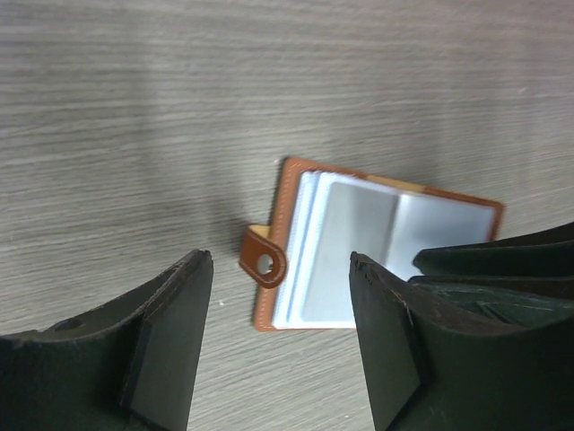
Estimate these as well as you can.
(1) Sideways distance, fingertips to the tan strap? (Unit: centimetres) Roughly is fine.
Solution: 1 left
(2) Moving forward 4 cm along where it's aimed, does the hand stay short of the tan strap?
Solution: No.
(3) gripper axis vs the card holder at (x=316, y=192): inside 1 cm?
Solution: No.
